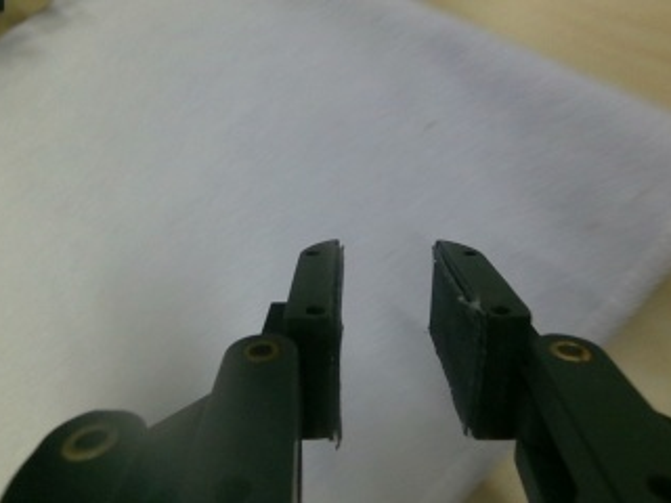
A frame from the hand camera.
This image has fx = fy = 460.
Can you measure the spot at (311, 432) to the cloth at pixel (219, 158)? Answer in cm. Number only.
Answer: 16.9
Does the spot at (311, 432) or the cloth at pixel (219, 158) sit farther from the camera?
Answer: cloth at pixel (219, 158)
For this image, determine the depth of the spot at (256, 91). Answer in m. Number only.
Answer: 0.237
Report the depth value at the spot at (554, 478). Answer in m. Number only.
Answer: 0.063
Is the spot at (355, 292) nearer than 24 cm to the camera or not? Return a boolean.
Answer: true
